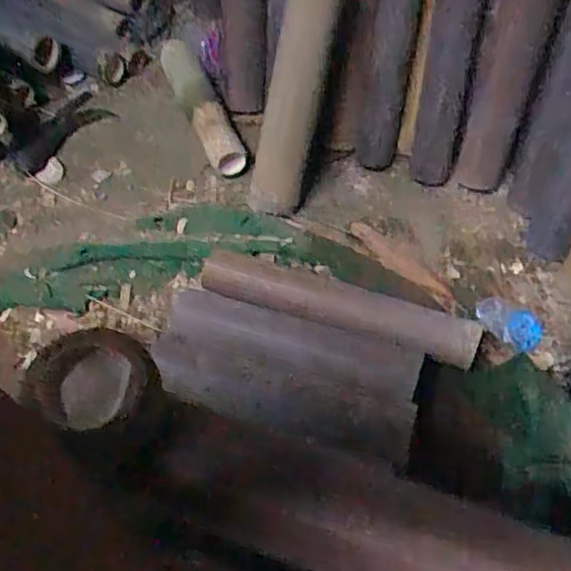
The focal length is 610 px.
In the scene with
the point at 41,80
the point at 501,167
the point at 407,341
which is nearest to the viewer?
the point at 407,341

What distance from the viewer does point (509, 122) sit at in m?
0.922

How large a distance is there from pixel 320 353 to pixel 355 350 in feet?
0.158

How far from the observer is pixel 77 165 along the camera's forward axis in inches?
41.68

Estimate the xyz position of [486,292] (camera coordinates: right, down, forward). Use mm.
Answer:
(312, 10, 940)

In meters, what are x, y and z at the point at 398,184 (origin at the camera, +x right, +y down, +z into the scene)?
(0.188, -0.169, 1.014)

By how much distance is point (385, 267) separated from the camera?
0.924 meters

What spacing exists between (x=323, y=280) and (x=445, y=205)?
28.9cm

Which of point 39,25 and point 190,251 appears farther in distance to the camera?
point 39,25

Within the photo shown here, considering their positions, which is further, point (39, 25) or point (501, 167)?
point (39, 25)

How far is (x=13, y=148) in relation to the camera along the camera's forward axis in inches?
42.35

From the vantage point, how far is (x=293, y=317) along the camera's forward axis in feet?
2.807

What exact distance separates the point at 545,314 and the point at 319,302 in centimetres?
35.2

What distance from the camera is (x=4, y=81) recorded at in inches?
42.37

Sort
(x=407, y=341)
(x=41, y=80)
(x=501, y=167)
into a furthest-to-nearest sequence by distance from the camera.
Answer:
(x=41, y=80) → (x=501, y=167) → (x=407, y=341)

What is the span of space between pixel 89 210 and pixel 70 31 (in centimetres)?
38.8

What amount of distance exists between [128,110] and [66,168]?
182 mm

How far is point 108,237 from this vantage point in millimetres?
972

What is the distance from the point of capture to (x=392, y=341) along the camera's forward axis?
81.0 centimetres

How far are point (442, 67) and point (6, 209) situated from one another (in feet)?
2.336

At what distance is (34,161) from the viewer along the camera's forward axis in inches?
41.48

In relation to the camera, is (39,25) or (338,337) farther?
(39,25)

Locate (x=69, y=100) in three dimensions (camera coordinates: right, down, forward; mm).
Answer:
(-404, -347, 1137)
